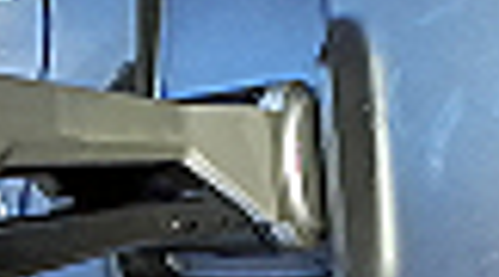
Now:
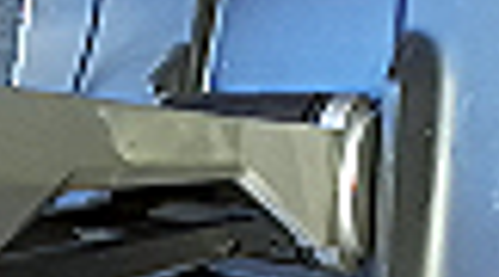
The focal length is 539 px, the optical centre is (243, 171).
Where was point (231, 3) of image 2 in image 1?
[170, 19]
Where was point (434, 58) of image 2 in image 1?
[360, 38]
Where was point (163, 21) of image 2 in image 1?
[109, 44]
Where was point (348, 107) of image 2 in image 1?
[285, 90]
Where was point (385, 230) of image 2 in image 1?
[335, 203]
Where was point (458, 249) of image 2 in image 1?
[407, 212]
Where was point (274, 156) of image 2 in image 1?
[215, 137]
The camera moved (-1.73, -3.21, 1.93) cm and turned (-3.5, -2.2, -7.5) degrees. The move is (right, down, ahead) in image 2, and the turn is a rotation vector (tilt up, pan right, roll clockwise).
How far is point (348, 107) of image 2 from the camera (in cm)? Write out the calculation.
In image 1: (285, 90)
Lens distortion: small
Corrected for the turn = (285, 90) rotated by (3.5, 2.2, 7.5) degrees = (319, 63)
Shift in y = 63 - 107 = -44 px
Pixels from centre = 63 - 171 = -108 px
Depth = (focal length * move down - pixels from centre * move ahead) / shift = (539 * (-3.21) - (-108) * 1.93) / (-44) = (-1730.19 - (-208.44)) / (-44) = -1521.75 / (-44) = 34.6 cm
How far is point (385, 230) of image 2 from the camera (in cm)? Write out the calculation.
In image 1: (335, 203)
Lens distortion: small
Corrected for the turn = (335, 203) rotated by (3.5, 2.2, 7.5) degrees = (353, 183)
Shift in y = 183 - 230 = -47 px
Pixels from centre = 183 - 171 = 12 px
Depth = (focal length * move down - pixels from centre * move ahead) / shift = (539 * (-3.21) - 12 * 1.93) / (-47) = (-1730.19 - 23.16) / (-47) = -1753.35 / (-47) = 37.3 cm
